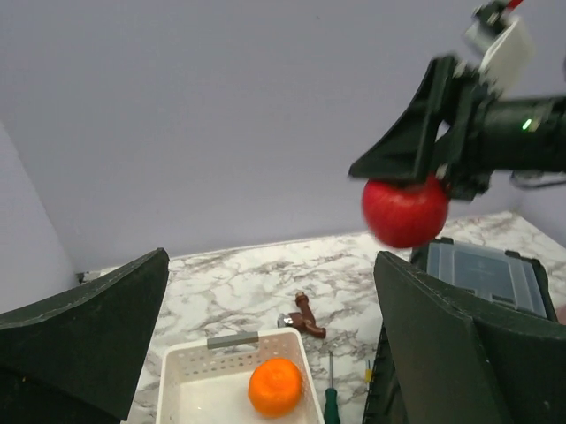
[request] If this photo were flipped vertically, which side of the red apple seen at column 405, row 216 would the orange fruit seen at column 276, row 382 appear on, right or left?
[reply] Left.
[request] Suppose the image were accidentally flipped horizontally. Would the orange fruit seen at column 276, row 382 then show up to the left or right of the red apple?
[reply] Right.
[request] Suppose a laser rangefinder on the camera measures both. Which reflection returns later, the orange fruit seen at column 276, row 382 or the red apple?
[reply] The orange fruit.
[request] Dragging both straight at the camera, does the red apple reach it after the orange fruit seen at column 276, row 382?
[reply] No.
